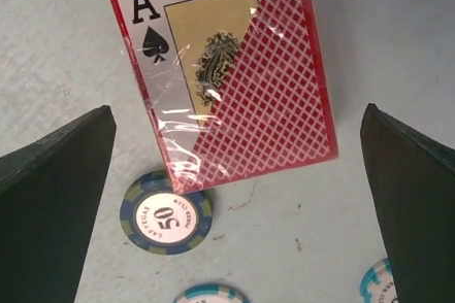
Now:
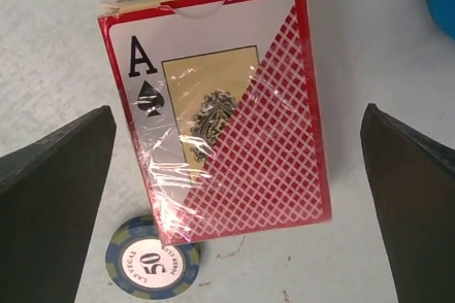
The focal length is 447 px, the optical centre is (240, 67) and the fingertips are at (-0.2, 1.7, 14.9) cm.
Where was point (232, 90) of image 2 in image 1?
[234, 31]
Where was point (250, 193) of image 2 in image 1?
[257, 134]
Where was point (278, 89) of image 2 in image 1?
[278, 27]
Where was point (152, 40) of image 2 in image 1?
out of view
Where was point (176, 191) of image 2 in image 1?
[186, 136]
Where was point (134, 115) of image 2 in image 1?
[140, 62]
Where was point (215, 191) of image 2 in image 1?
[223, 134]
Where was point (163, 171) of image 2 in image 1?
[172, 118]
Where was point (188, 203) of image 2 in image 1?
[198, 149]
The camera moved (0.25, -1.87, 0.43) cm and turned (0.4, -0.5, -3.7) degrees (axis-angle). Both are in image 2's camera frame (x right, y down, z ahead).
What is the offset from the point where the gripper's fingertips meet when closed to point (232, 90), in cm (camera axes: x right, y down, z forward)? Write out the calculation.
Match in image 1: (234, 31)
Lens distortion: small
With the camera's turn undone = (234, 31) rotated by (-0.4, 0.5, 3.7) degrees = (240, 34)
Disparity in y = 34 - 90 = -56 px
Pixels from centre = 34 - 67 = -33 px
Depth = (focal length * move down - pixels from centre * move ahead) / disparity = (447 * (-1.87) - (-33) * 0.43) / (-56) = (-835.89 - (-14.19)) / (-56) = -821.7 / (-56) = 14.7 cm
Right of the camera = (x - centre x) * depth / focal length = (232 - 240) * 14.7 / 447 = -0.3 cm
Down from the camera = (y - centre y) * depth / focal length = (90 - 67) * 14.7 / 447 = 0.8 cm
Offset = (right, down, depth) - fingertips = (-0.3, 0.8, 14.7) - (-0.2, 1.7, 14.9) = (-0.1, -0.9, -0.2) cm
Would closing now pinch that exact spot? maybe
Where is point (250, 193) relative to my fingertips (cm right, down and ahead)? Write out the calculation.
Match in image 1: (257, 134)
Lens distortion: small
With the camera's turn undone = (257, 134) rotated by (-0.4, 0.5, 3.7) degrees = (256, 138)
Disparity in y = 138 - 193 = -55 px
Pixels from centre = 138 - 67 = 71 px
Depth = (focal length * move down - pixels from centre * move ahead) / disparity = (447 * (-1.87) - 71 * 0.43) / (-55) = (-835.89 - 30.53) / (-55) = -866.42 / (-55) = 15.8 cm
Right of the camera = (x - centre x) * depth / focal length = (250 - 240) * 15.8 / 447 = 0.4 cm
Down from the camera = (y - centre y) * depth / focal length = (193 - 67) * 15.8 / 447 = 4.5 cm
Offset = (right, down, depth) - fingertips = (0.4, 4.5, 15.8) - (-0.2, 1.7, 14.9) = (0.6, 2.8, 0.9) cm
Would closing now pinch that exact spot? no
